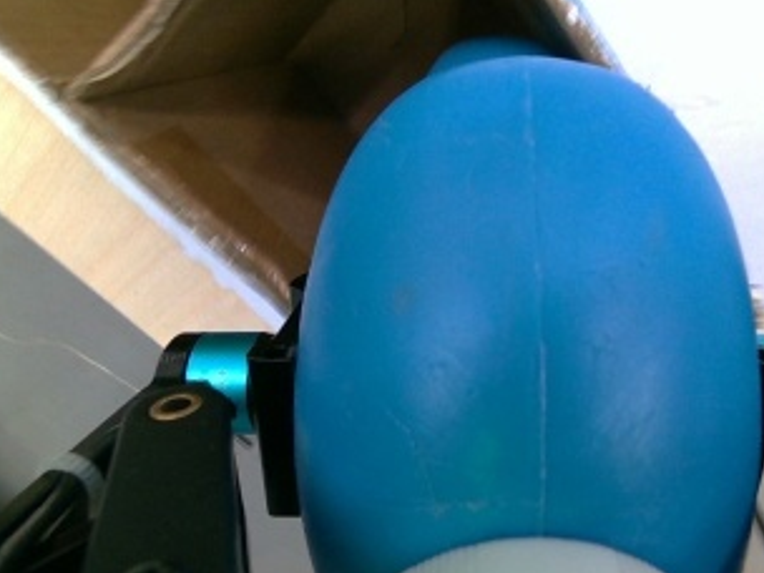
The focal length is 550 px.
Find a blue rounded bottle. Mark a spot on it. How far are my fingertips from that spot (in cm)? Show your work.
Where the fingertips would meet: at (491, 330), depth ≈ 11.4 cm
Blue rounded bottle: at (529, 332), depth ≈ 6.6 cm
Ahead = object depth - fingertip depth = 6.6 - 11.4 = -4.8 cm
Right of the fingertips ≈ 0.1 cm
Down from the fingertips ≈ -0.3 cm
Total distance = √(ahead² + right² + down²) = √((-4.8)² + 0.1² + (-0.3)²) = 4.8 cm
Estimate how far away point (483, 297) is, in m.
0.07
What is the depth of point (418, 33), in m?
0.26
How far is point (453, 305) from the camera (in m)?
0.07
